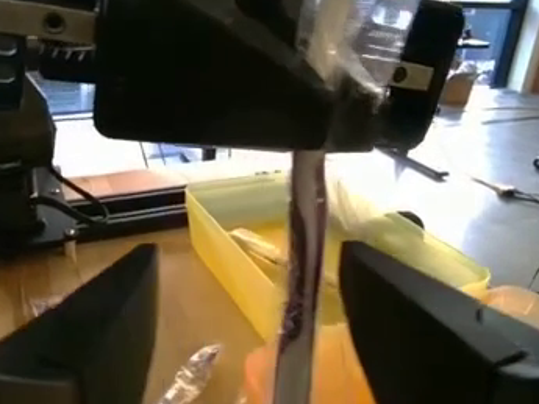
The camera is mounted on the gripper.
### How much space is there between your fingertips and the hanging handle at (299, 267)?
It measures 9 mm.

